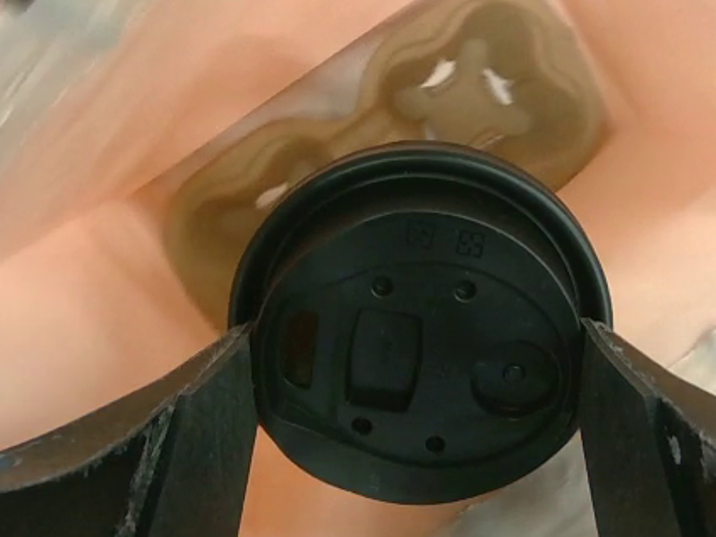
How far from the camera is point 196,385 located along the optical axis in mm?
109

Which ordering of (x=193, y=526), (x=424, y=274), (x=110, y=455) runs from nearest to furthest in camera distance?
(x=110, y=455) < (x=193, y=526) < (x=424, y=274)

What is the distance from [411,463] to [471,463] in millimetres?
14

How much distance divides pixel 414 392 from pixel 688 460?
0.221ft

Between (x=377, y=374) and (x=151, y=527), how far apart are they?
0.06 meters

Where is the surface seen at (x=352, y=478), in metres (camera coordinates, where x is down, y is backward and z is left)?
(0.047, -0.151, 0.001)

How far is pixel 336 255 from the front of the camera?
132 mm

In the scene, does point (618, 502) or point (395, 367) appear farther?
point (395, 367)

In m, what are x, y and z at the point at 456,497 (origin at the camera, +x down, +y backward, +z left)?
(0.052, -0.151, -0.023)

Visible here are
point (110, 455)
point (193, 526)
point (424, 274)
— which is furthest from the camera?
point (424, 274)

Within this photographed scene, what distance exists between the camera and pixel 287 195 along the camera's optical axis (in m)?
0.14

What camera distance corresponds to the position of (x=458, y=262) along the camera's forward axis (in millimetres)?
131

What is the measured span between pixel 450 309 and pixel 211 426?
51 millimetres

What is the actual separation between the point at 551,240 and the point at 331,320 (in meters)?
0.05

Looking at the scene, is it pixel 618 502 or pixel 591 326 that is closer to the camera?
pixel 618 502

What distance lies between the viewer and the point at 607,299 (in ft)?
0.46

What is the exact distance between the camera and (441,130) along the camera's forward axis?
0.30 meters

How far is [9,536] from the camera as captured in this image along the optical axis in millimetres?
62

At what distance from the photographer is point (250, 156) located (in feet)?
0.98

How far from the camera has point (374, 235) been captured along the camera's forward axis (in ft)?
0.43

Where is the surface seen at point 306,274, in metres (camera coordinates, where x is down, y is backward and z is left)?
(0.001, -0.134, 0.010)

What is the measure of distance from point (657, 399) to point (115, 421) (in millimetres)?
78

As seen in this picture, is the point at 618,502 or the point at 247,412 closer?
the point at 618,502
